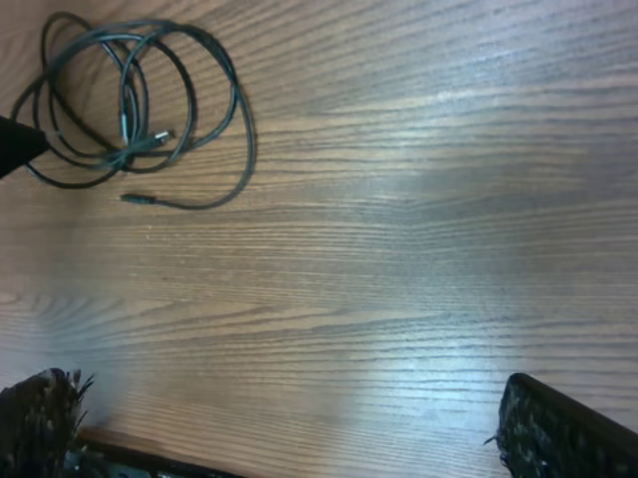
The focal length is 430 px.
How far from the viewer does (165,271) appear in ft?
1.407

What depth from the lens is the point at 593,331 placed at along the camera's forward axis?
0.307 meters

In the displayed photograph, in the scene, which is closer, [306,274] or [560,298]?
[560,298]

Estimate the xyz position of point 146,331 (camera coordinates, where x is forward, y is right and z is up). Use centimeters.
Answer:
(46.1, -18.8, -10.1)

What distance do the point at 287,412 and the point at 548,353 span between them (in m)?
0.238

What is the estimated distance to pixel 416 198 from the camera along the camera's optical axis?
324mm

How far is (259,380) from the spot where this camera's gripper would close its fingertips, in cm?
35.0

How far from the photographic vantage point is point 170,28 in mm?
353

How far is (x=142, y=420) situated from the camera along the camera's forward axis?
1.652 ft

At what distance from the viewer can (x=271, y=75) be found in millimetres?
337

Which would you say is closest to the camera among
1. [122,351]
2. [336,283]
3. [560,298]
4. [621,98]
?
[621,98]

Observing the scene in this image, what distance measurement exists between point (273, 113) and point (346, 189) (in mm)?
85

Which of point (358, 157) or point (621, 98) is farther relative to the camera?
point (358, 157)

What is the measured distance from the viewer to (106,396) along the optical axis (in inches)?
20.31

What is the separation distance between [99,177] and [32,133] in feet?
0.397

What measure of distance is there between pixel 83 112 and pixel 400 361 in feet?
1.250

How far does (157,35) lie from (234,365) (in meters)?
0.315

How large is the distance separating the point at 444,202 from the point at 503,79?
89 mm

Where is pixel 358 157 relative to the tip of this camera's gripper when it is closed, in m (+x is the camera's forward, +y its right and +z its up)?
(0.236, 0.035, 0.096)

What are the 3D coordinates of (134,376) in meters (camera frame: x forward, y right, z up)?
(0.488, -0.214, -0.160)

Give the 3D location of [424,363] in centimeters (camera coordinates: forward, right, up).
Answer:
(35.8, 8.6, -10.2)

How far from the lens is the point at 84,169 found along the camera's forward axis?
43.1 cm

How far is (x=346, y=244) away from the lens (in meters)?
0.354

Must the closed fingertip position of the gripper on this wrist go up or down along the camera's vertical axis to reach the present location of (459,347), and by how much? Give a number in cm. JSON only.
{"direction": "down", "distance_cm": 5.0}

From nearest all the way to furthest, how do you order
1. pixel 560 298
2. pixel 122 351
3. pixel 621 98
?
1. pixel 621 98
2. pixel 560 298
3. pixel 122 351

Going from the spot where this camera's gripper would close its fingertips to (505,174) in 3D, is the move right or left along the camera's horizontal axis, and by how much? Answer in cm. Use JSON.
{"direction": "right", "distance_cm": 13.2}

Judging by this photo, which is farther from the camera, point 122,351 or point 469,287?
point 122,351
